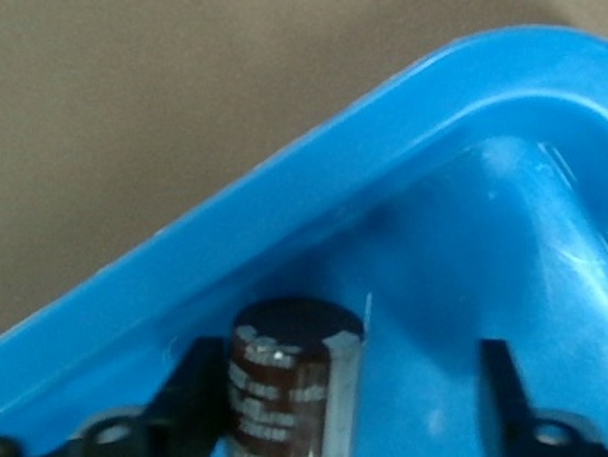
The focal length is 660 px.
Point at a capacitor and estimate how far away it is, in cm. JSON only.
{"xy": [293, 369], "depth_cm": 13.2}
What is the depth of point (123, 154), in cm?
15.7
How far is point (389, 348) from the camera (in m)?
0.161
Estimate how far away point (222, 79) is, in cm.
15.3
